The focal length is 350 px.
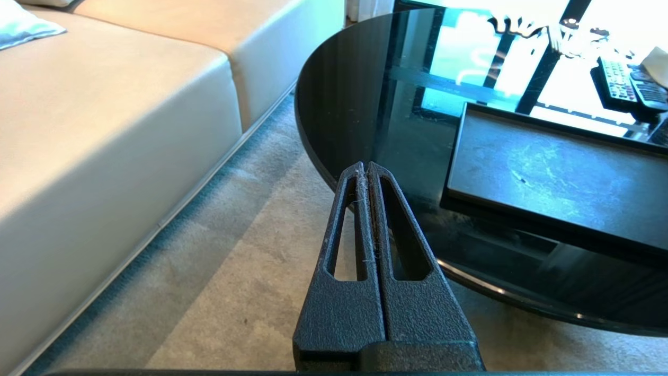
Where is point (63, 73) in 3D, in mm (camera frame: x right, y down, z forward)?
(-569, -240, 727)

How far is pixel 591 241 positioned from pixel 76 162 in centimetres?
77.7

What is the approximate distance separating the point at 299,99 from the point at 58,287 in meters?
0.537

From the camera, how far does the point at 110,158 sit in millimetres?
612

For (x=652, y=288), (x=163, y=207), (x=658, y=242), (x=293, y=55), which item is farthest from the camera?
(x=293, y=55)

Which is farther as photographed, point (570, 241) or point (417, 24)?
point (417, 24)

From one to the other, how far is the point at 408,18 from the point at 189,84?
1.992 ft

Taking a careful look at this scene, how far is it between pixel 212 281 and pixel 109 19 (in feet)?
2.594

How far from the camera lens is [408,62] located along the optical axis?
78.6 cm

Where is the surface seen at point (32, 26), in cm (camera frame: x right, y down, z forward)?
(-72.2, -38.7, 83.2)

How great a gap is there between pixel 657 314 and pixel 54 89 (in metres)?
1.025

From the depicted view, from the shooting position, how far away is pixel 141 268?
891 millimetres

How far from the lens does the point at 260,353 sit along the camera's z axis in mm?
750

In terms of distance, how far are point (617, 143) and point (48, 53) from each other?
1180 millimetres

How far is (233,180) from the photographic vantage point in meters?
1.132

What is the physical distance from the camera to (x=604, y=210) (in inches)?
19.19

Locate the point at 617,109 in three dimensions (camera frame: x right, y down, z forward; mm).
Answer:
(564, -156, 681)

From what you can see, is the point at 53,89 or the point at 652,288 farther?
the point at 53,89

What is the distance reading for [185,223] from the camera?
1.003 metres

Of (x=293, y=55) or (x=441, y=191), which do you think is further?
(x=293, y=55)

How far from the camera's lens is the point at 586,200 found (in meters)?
0.500

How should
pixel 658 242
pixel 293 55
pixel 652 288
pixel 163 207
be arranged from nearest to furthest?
pixel 652 288
pixel 658 242
pixel 163 207
pixel 293 55

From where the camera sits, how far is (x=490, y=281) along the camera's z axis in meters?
0.407
